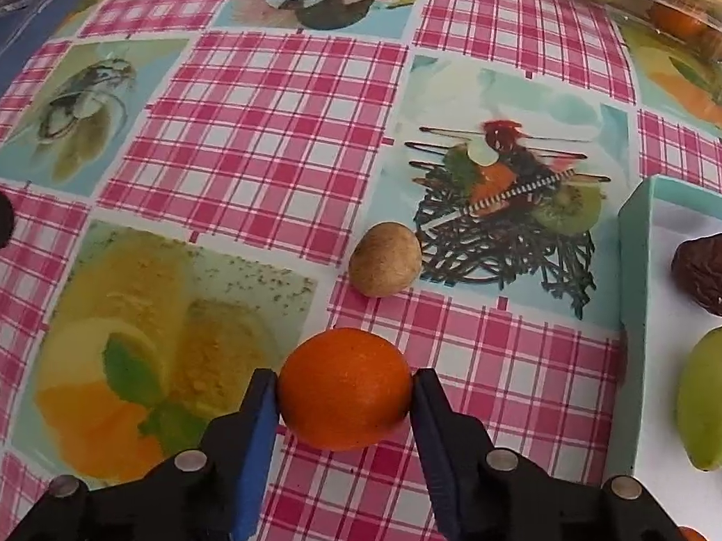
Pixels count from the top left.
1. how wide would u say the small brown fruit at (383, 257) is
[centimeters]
roughly 2.2 cm
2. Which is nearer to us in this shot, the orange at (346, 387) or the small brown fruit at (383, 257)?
the orange
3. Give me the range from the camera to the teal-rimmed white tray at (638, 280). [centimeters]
roughly 12.1 cm
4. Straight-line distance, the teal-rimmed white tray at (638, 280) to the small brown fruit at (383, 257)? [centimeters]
roughly 9.0 cm
